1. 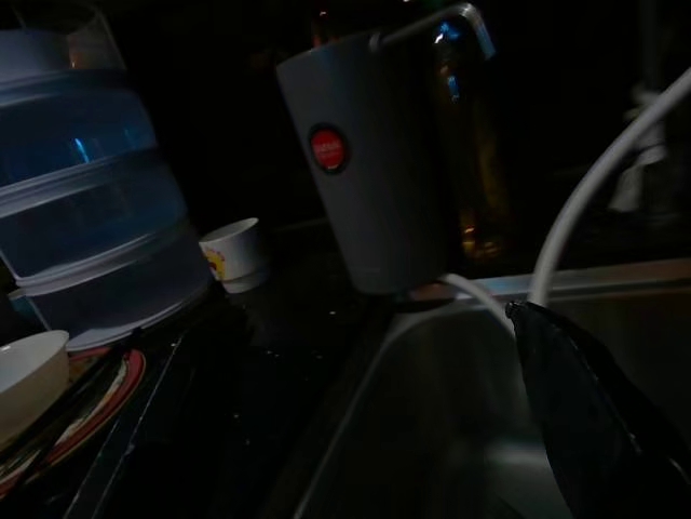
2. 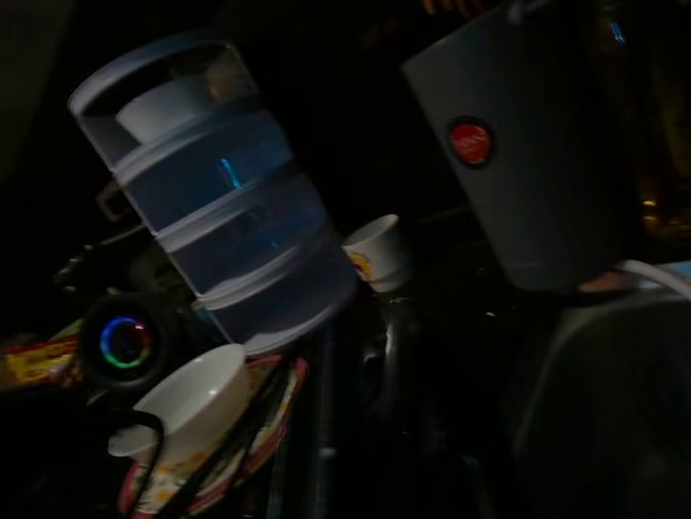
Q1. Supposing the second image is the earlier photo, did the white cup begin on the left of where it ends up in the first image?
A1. no

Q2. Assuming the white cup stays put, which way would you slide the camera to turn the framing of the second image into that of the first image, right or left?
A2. right

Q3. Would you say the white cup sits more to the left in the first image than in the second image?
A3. yes

